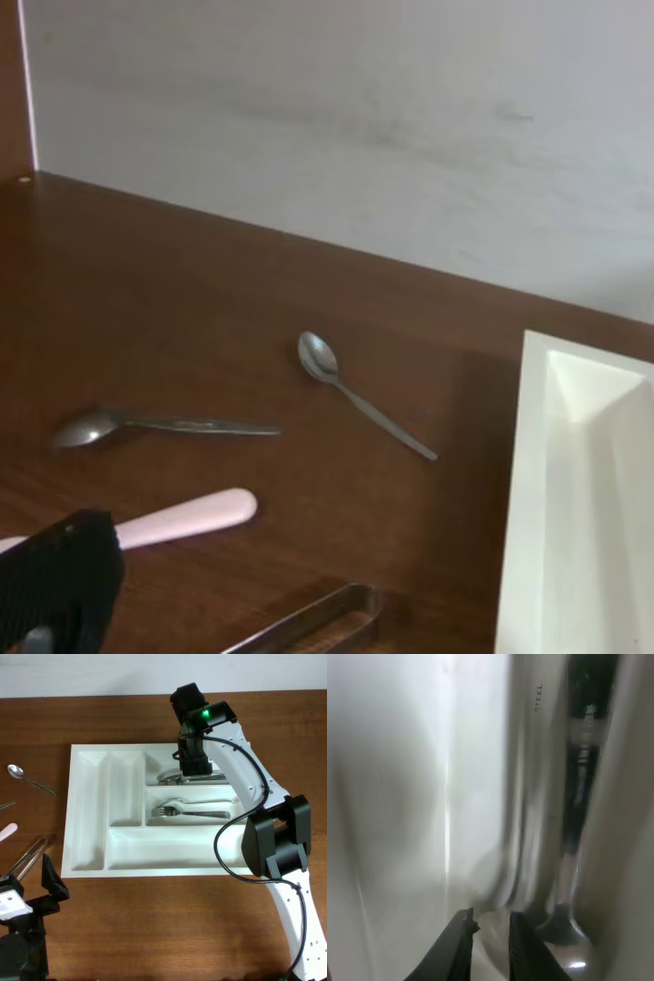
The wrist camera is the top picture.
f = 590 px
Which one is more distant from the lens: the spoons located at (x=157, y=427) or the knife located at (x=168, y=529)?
The spoons

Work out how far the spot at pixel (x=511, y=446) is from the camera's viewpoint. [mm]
385mm

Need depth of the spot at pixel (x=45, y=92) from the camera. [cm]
68.3cm

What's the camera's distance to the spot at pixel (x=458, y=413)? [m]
0.410m

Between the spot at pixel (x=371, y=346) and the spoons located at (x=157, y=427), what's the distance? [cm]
18.0cm

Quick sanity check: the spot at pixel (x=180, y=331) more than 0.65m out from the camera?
No

